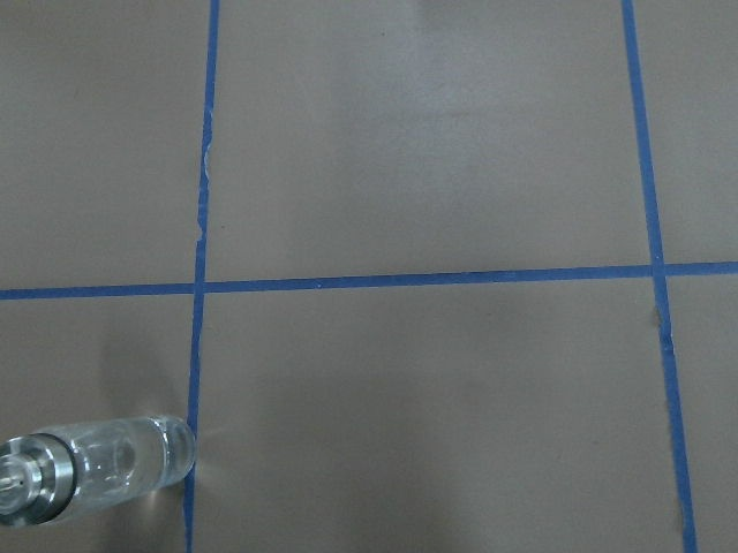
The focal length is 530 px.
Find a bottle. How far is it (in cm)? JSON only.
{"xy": [67, 471], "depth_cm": 31.7}
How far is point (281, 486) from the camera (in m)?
0.45
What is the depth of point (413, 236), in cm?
47.7
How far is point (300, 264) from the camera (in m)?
0.49
